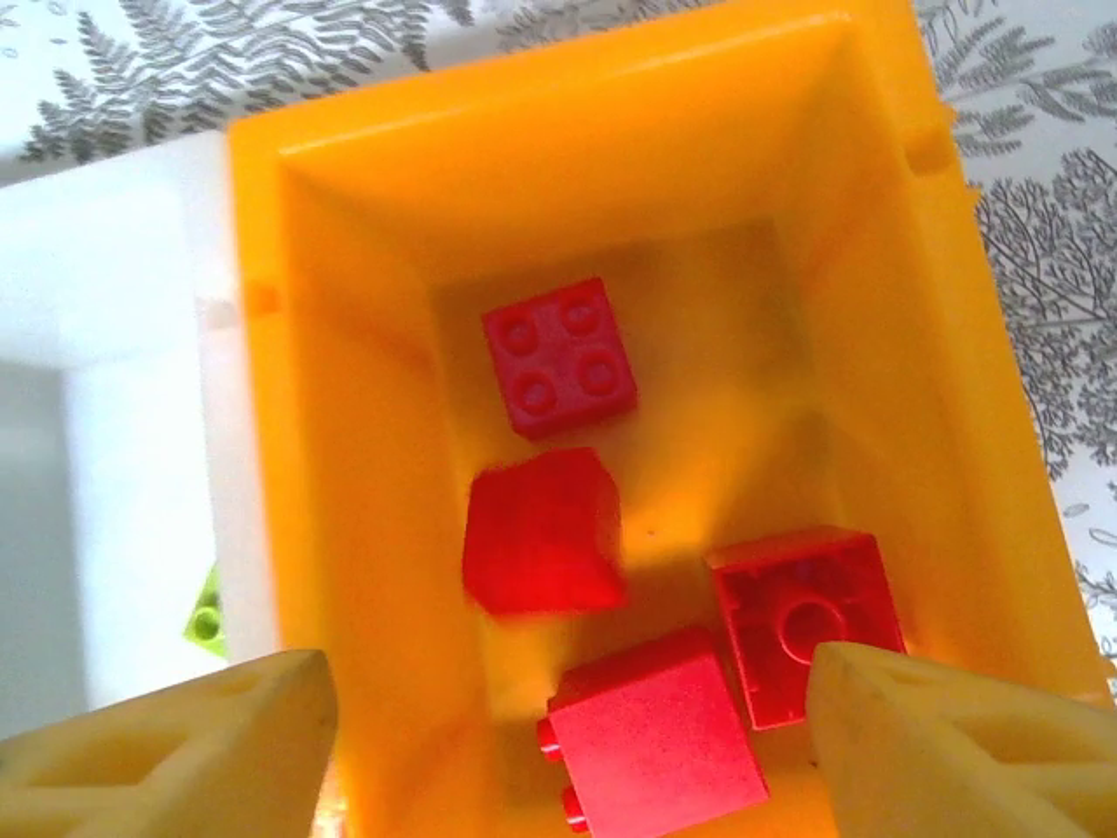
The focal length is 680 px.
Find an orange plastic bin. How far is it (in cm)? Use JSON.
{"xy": [349, 367], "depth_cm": 13.3}
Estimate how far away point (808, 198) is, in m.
0.147
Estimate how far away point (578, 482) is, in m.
0.145
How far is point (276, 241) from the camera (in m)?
0.118
